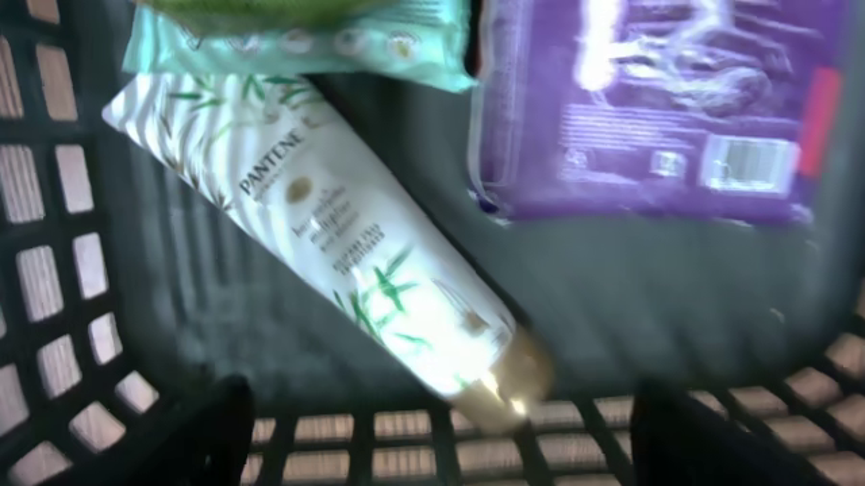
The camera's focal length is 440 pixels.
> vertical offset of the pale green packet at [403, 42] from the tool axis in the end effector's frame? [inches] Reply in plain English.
The up/down offset of the pale green packet at [403, 42] from the tool axis, in the tool frame, is 2.7in up.
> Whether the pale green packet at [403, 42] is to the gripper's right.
no
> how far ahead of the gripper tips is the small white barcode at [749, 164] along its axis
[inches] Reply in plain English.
The gripper's remaining advance to be level with the small white barcode at [749, 164] is 3.2in.
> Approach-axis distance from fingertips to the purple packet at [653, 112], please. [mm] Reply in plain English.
Projected onto the approach axis, the distance from the fingertips to the purple packet at [653, 112] comes to 89mm.
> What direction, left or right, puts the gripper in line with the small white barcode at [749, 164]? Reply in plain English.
With respect to the fingers, the small white barcode at [749, 164] is located on the right.
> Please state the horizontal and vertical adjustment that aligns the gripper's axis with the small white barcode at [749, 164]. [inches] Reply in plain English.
The in-plane displacement from the gripper axis to the small white barcode at [749, 164] amounts to 4.5in right and 1.2in up.
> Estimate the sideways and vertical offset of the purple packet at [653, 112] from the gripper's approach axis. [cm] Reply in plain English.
To center the purple packet at [653, 112] on the tool axis, the gripper moves 7.8cm right and 4.6cm up.
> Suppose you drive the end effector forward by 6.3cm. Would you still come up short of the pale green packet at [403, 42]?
yes
